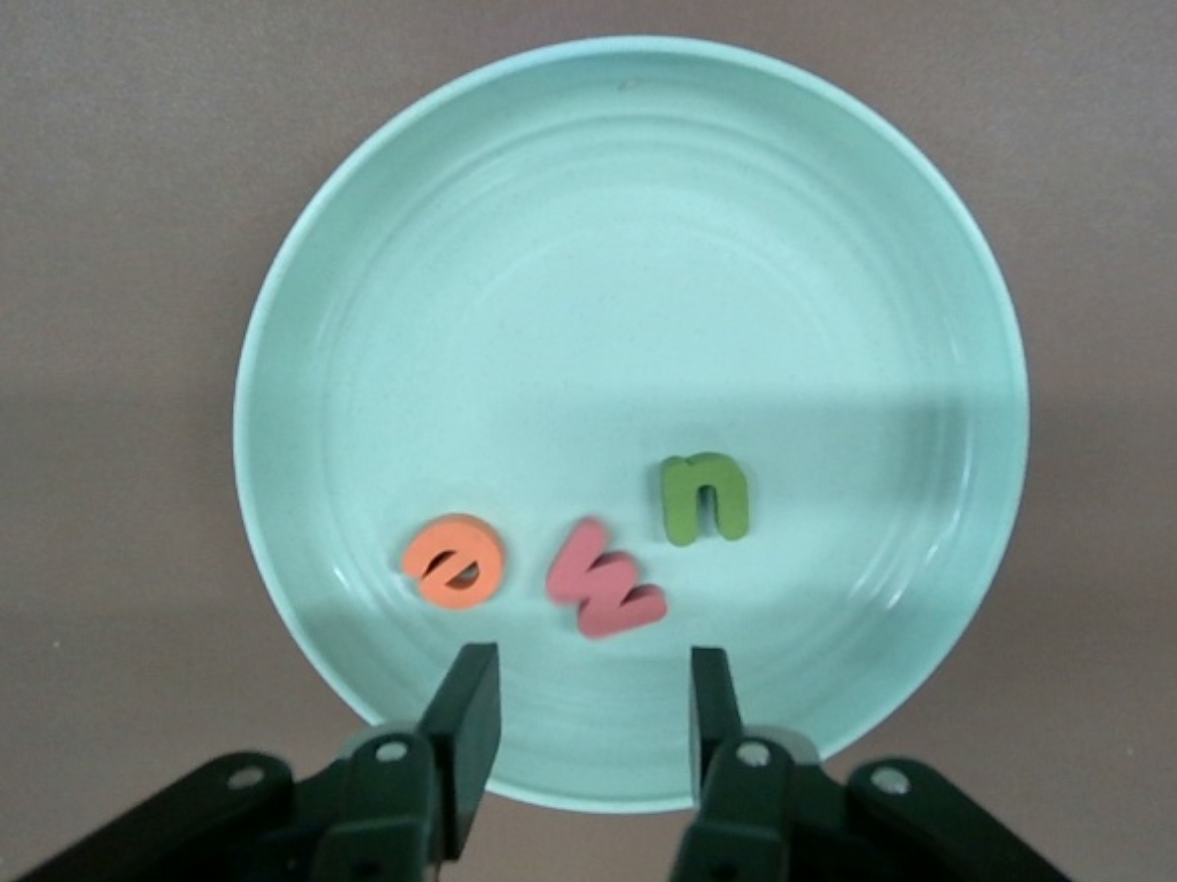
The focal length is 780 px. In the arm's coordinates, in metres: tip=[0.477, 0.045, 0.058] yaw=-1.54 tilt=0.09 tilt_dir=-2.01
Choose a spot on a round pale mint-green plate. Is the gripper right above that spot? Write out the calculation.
Round pale mint-green plate: at (614, 256)
Going straight down, the gripper lands at: (591, 595)
Error right in the image ~ 0.008 m
Error up in the image ~ 0.092 m
Image right, in the arm's axes = (cos(yaw), sin(yaw)) = (cos(-1.54), sin(-1.54)) = (0.031, -1.000)
Image up, in the arm's axes = (-sin(yaw), cos(yaw)) = (1.000, 0.031)
Move = error right * image right + error up * image up = 0.008 * (0.031, -1.000) + 0.092 * (1.000, 0.031) = (0.092, -0.005) m
Target = tip + move = (0.477, 0.045) + (0.092, -0.005) = (0.569, 0.040) m
Length of the move = sqrt(0.092**2 + (-0.005)**2) = 0.092 m
Lined up (within 0.02 m)? 0.092 >= 0.02, so no
